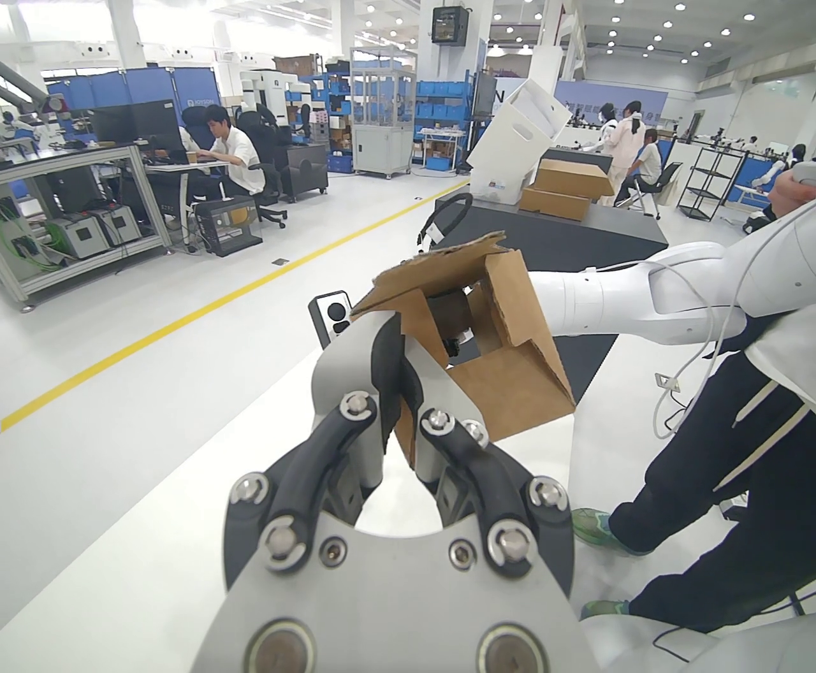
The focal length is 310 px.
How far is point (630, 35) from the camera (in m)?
5.081
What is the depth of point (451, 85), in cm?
613.5
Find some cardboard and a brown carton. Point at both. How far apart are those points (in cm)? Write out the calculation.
Cardboard: at (533, 199), depth ≈ 100.3 cm
Brown carton: at (570, 178), depth ≈ 93.1 cm
Gap across the image ≈ 9.6 cm
Depth gap = 100.3 - 93.1 = 7.2 cm
Straight-line distance = sqrt(gap across the image^2 + depth gap^2) = sqrt(9.6^2 + 7.2^2) = 12.0 cm
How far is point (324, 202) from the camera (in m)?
4.212
